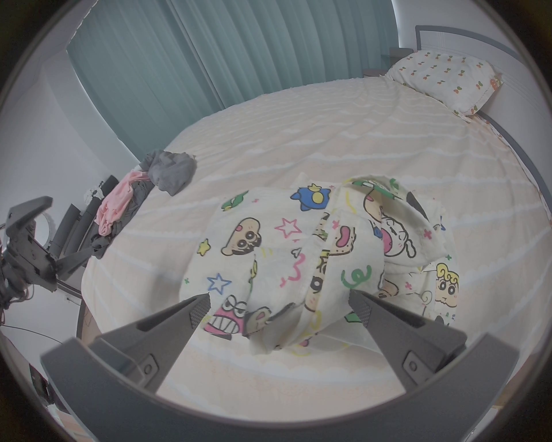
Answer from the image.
- Is the camera more than 20in away from the spot at (245, 94)? Answer yes or no.
- Yes
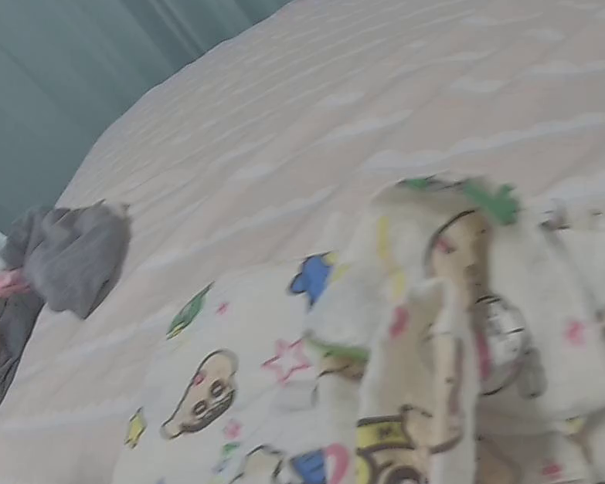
- Is the camera more than 9.2in away from the spot at (384, 35)? Answer yes or no.
- Yes
